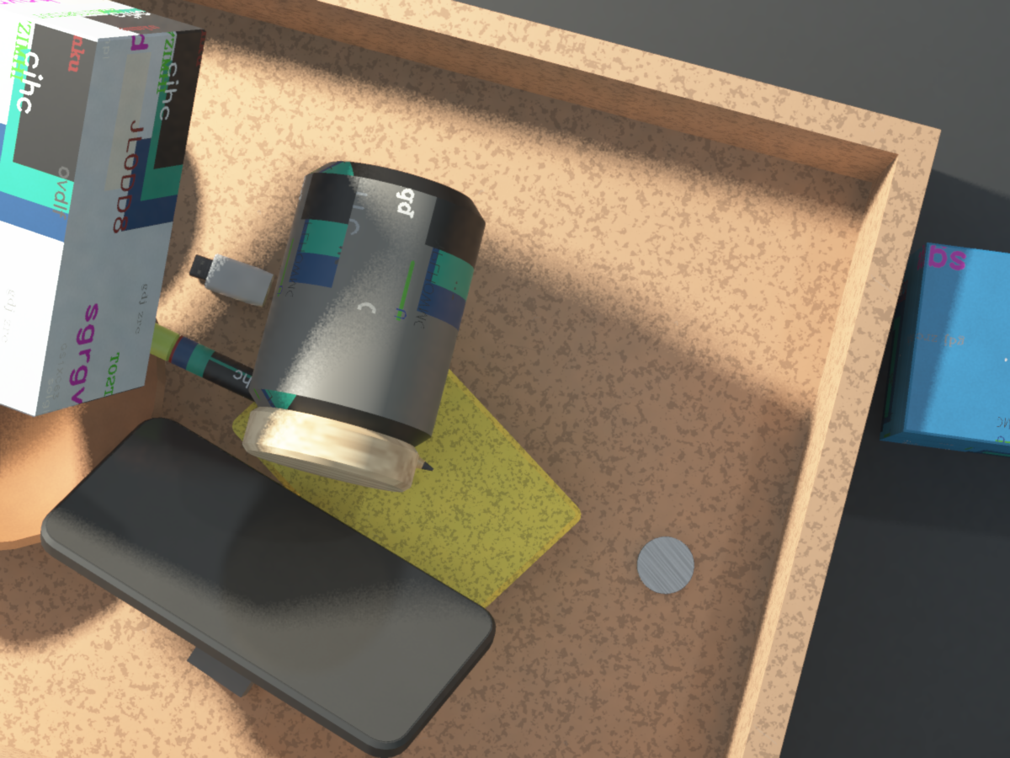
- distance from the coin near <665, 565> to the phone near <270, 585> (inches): 5.9
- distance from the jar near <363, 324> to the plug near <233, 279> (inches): 4.4
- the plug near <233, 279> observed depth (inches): 41.8
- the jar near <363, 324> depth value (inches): 37.9
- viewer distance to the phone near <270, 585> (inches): 39.3
